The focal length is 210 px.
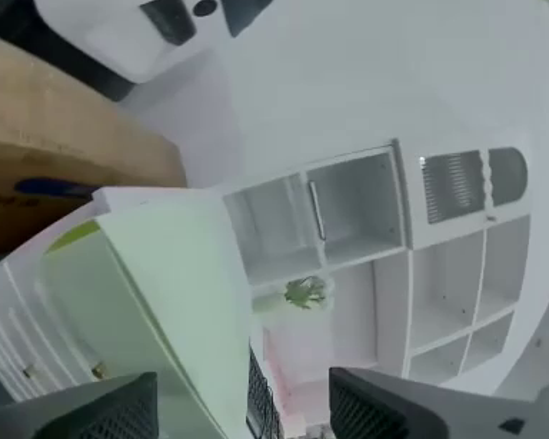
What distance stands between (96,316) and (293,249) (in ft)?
2.399

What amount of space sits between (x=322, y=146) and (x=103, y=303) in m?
0.784

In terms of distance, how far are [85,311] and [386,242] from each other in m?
0.704

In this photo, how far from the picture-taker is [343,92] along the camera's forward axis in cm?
76.0

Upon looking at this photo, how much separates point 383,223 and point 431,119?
1.761 feet

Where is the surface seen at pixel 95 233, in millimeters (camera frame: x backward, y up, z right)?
(-84, -3, -86)

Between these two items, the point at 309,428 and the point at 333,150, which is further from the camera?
the point at 309,428

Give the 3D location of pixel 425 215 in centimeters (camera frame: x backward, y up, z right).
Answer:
(-54.7, 2.7, 41.3)

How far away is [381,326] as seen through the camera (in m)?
0.819

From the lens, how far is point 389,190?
588 mm

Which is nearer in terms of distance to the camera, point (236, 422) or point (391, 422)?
point (391, 422)

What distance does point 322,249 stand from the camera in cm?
56.5

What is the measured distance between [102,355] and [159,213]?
11.4cm

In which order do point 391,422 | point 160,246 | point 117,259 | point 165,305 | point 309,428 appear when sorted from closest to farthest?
point 391,422, point 117,259, point 165,305, point 160,246, point 309,428

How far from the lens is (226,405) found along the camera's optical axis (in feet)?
0.477

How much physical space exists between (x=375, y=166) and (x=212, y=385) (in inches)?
26.41

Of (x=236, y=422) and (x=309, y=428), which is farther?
(x=309, y=428)

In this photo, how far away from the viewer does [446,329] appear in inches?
25.57

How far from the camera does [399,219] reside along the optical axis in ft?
1.858

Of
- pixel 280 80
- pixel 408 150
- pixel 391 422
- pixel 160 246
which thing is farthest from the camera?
pixel 280 80

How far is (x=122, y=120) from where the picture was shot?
1.266 feet

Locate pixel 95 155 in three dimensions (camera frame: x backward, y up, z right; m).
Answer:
(-0.290, 0.121, -0.287)

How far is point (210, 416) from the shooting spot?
11.4 centimetres
